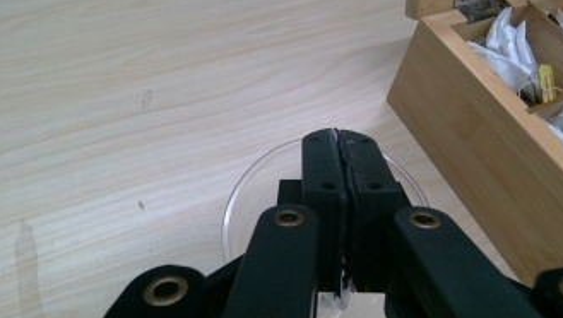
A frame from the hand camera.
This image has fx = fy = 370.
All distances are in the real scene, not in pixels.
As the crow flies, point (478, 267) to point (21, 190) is 25.0 centimeters.
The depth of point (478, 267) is 5.9 centimeters.
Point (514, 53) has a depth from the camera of 19.8 centimeters.
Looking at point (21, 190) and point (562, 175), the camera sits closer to point (562, 175).
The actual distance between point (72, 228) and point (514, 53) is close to 26.7 centimeters.
